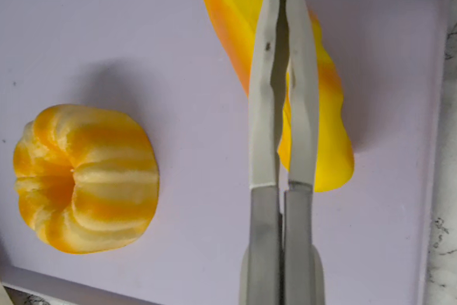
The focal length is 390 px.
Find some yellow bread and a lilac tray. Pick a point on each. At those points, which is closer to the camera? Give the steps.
Yellow bread: at (84, 160), depth ~ 22.6 cm
Lilac tray: at (84, 24), depth ~ 27.8 cm
Depths: 22.6 < 27.8
Answer: yellow bread
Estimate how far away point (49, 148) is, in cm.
24.0
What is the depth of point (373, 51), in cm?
19.8
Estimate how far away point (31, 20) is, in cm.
30.0
